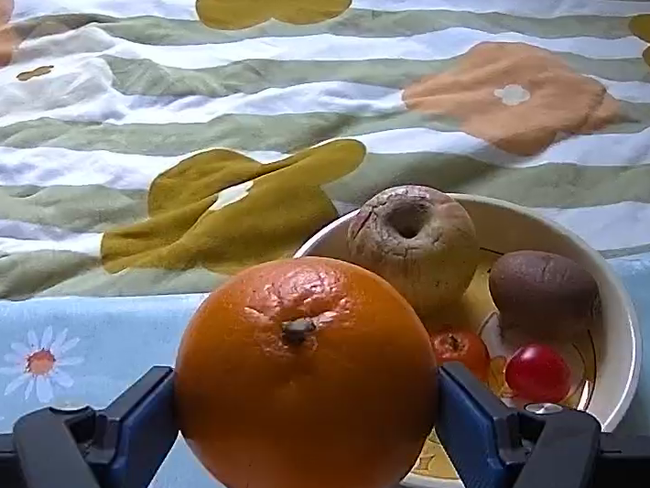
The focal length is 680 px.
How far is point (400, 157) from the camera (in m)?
0.76
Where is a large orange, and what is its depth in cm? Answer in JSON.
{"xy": [308, 383], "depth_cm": 12.5}
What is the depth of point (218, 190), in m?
0.77
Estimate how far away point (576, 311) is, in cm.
34.6
